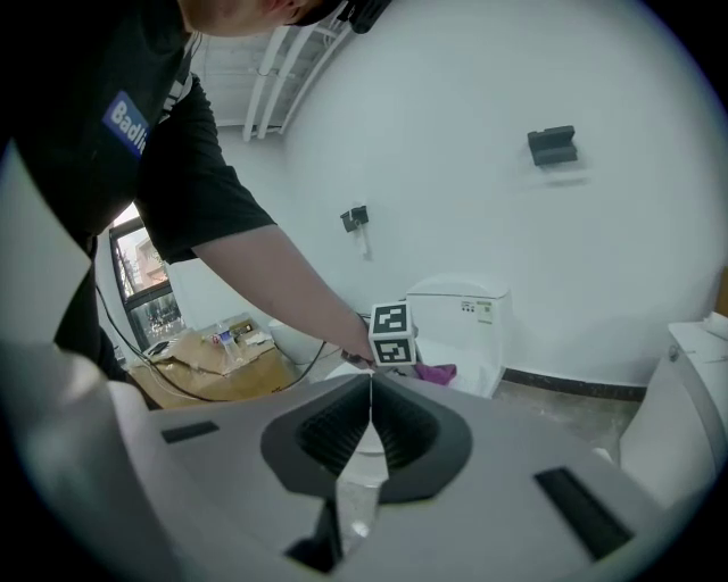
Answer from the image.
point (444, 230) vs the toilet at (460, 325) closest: the toilet at (460, 325)
